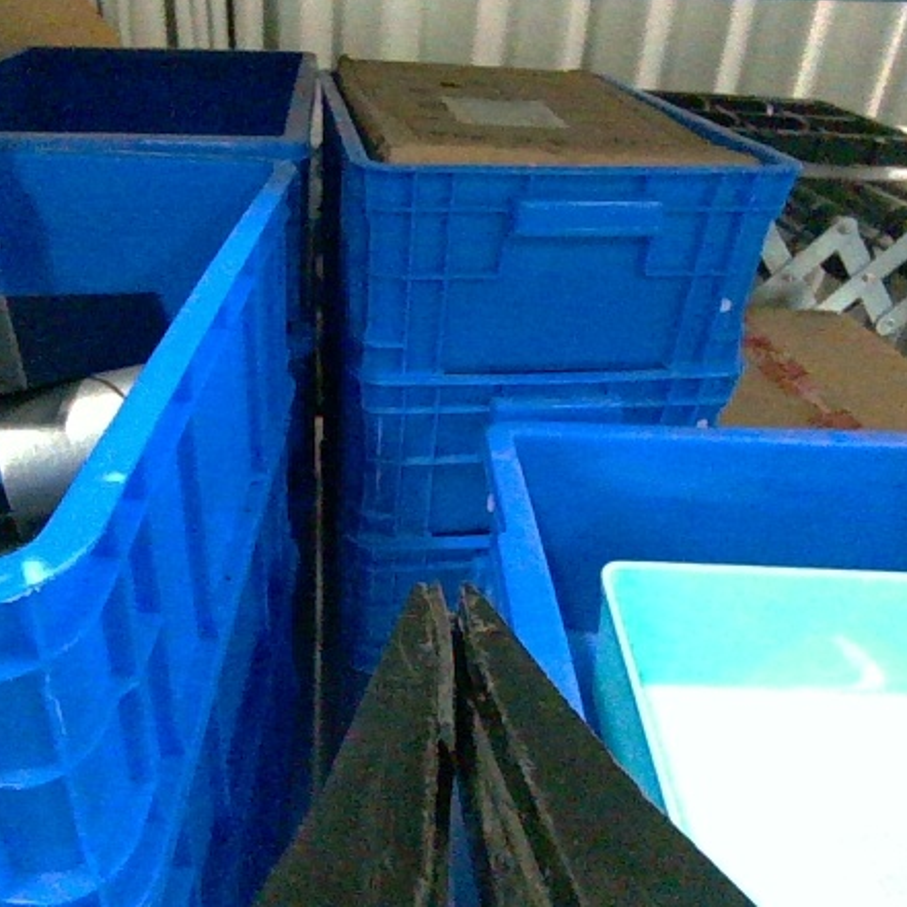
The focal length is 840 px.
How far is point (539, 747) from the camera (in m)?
0.073
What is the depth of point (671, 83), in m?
1.581
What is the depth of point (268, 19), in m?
1.473
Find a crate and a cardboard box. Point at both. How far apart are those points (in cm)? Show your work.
Crate: pixel (480, 270), depth ≈ 59.6 cm
Cardboard box: pixel (420, 114), depth ≈ 70.5 cm
Difference across the image ≈ 15.8 cm
Depth difference = 70.5 − 59.6 = 10.9 cm
Distance = √(difference across the image² + depth difference²) = √(15.8² + 10.9²) = 19.2 cm
